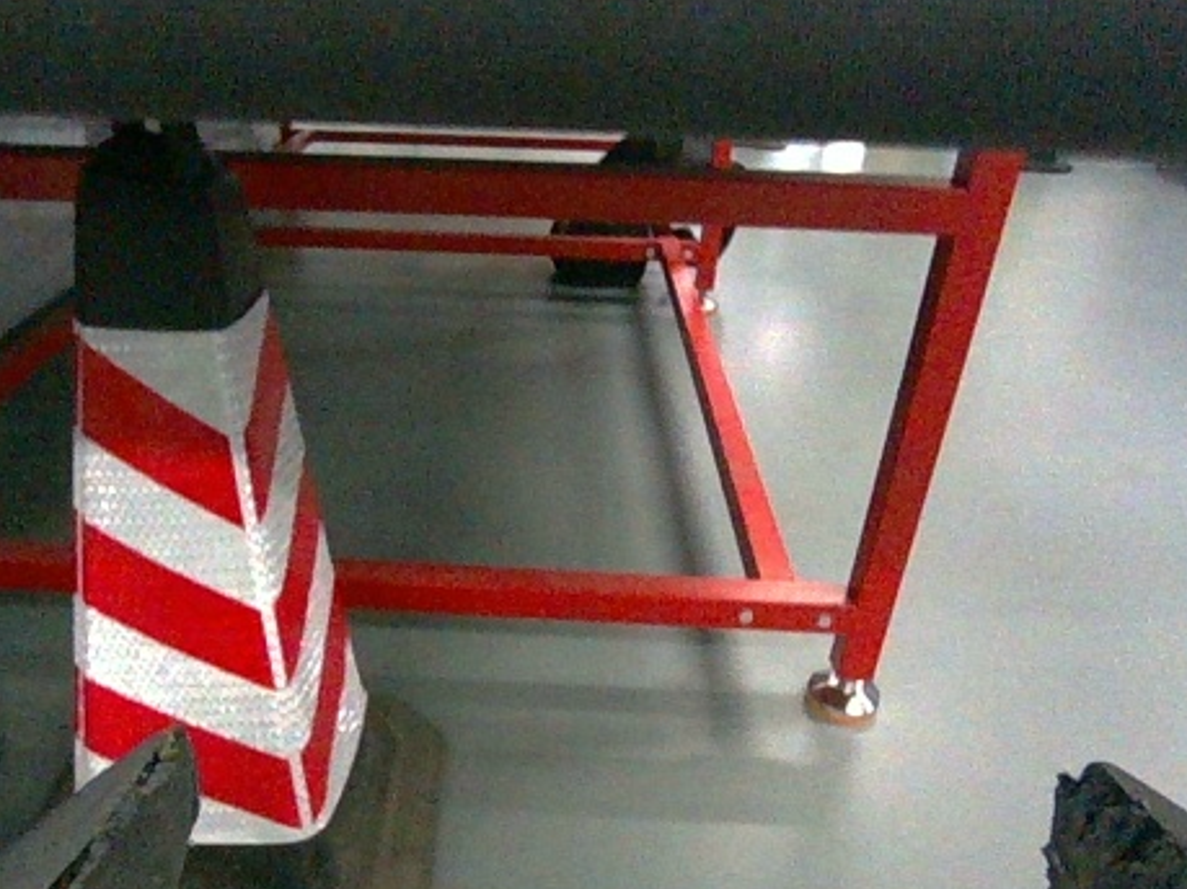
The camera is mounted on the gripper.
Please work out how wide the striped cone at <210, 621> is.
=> 7.2 inches
